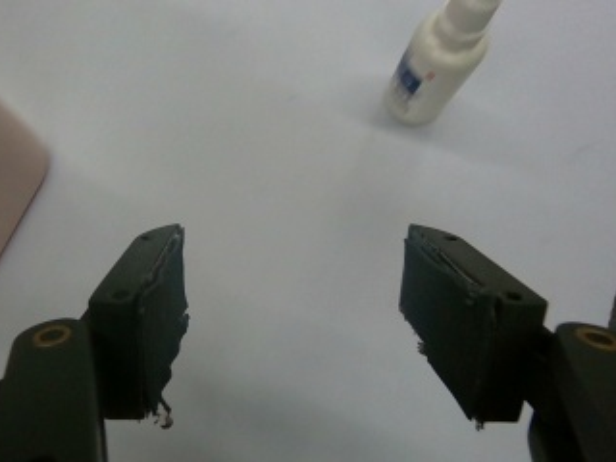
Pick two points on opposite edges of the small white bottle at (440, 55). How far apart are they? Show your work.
Actual span ~ 2.9 cm
Opposite edges: (410, 41), (472, 71)
Span in the image = sqrt((472 - 410)**2 + (71 - 41)**2) = 69 px
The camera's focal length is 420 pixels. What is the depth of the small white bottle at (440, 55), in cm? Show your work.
Depth = focal length * actual span / span in the image = 420 * 2.9 / 69 = 17.7 cm
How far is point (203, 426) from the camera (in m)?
0.189
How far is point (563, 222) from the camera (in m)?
0.207
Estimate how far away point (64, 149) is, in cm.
22.1
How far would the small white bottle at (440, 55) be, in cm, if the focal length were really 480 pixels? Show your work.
Depth = focal length * actual span / span in the image = 480 * 2.9 / 69 = 20.2 cm
